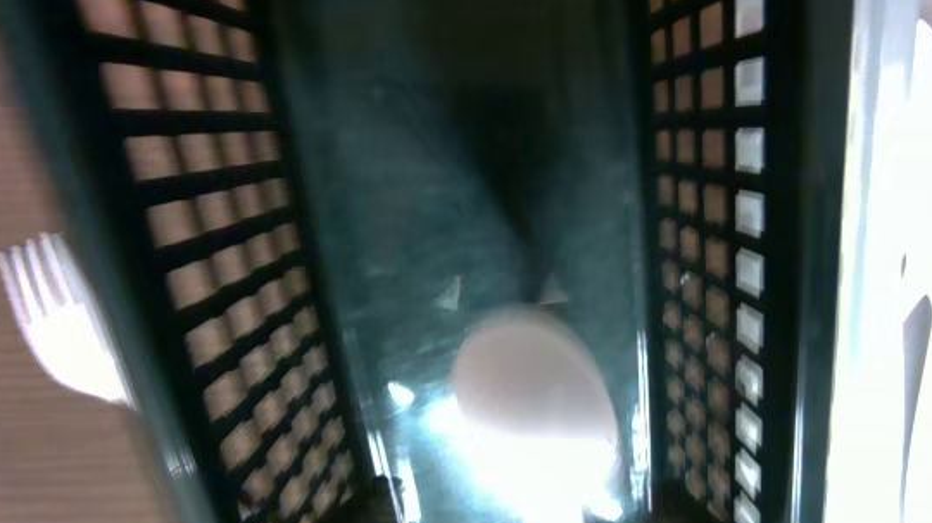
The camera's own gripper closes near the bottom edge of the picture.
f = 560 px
Distance of the fork from the gripper fingertips? Give it in centimetres. Digits only.
17.1
